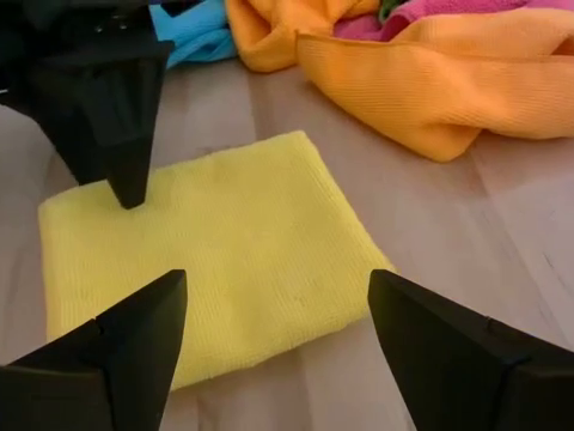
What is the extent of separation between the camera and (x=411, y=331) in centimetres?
8.8

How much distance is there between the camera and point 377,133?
27.8 cm

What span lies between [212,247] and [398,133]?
0.484 feet

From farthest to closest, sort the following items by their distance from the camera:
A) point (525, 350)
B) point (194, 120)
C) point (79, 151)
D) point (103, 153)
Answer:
point (194, 120), point (79, 151), point (103, 153), point (525, 350)

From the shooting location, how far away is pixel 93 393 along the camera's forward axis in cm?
5.2

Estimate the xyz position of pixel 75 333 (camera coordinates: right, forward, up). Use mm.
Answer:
(-37, 64, -21)

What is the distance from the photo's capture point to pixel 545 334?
8.17 inches

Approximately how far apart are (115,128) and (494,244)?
0.215m

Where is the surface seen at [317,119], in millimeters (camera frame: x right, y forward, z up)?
(21, 281, 69)

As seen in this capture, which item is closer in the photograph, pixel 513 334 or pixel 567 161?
pixel 513 334

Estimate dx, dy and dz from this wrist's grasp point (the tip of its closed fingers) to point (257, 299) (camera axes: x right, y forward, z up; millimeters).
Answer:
(-13, 64, -19)

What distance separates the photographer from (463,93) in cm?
24.3

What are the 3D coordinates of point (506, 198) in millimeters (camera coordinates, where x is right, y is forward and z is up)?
(136, 256, 11)

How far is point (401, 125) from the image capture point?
25.3 centimetres

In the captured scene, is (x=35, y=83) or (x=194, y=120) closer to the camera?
(x=35, y=83)

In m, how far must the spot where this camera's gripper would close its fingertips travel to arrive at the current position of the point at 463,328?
0.048

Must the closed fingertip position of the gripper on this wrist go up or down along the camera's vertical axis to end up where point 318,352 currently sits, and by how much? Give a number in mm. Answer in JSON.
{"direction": "down", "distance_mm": 47}

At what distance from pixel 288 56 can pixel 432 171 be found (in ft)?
0.439

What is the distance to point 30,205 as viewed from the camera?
22.0 cm

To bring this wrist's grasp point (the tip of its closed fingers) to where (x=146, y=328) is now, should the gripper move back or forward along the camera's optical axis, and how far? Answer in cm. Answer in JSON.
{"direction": "back", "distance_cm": 3.9}

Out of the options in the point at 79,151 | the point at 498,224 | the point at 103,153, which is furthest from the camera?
the point at 498,224

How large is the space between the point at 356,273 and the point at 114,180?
0.122 metres

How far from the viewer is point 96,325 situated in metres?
0.068

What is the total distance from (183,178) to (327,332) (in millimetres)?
107

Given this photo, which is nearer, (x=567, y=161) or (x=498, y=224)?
(x=498, y=224)

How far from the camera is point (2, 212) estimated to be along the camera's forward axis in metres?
0.215

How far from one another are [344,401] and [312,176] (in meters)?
0.112
